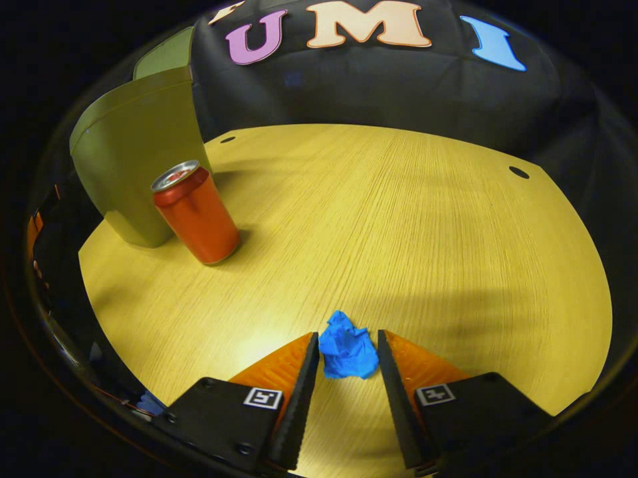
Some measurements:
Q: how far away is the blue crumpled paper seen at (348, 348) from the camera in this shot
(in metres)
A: 0.127 m
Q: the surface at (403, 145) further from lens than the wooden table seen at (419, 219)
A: yes
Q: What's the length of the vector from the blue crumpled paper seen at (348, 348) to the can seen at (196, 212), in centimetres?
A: 16.9 cm
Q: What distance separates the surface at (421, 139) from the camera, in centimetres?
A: 43.6 cm
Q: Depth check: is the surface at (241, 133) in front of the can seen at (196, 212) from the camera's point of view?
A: no
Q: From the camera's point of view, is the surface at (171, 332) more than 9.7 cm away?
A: yes
